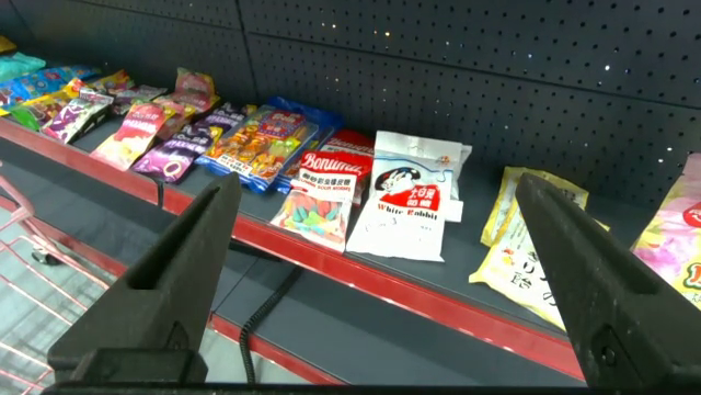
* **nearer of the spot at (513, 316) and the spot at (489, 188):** the spot at (513, 316)
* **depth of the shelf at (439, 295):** 48.2 cm
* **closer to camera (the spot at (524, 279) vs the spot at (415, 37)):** the spot at (524, 279)
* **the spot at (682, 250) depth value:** 34.1 cm
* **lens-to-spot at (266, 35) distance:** 69.1 cm
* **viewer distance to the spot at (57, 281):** 107.5 cm
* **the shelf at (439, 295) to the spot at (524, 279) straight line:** 10.9 cm
